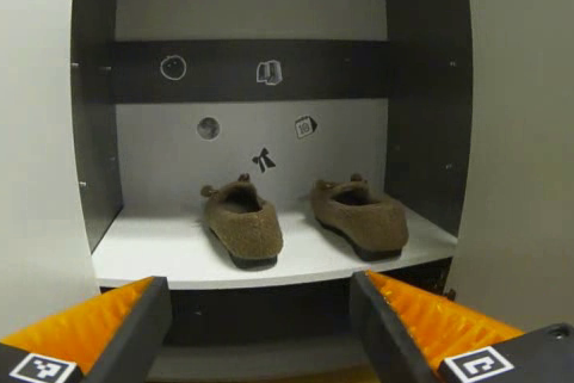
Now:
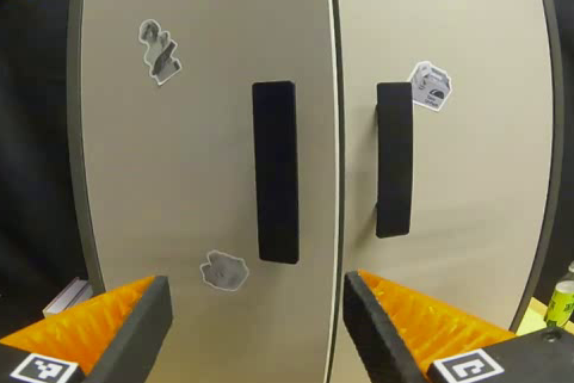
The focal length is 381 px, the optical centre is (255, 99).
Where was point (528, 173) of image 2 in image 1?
moved
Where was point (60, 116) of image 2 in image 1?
hidden
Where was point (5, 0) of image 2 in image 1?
out of view
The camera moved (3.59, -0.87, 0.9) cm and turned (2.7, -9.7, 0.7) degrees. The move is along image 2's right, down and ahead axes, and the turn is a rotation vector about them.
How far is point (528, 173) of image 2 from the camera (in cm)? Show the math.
In image 1: it moved, so can't triangulate
Depth by eye ≈ 28.7 cm
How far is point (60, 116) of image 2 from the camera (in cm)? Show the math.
In image 1: hidden, so can't triangulate
Depth by eye ≈ 89.0 cm
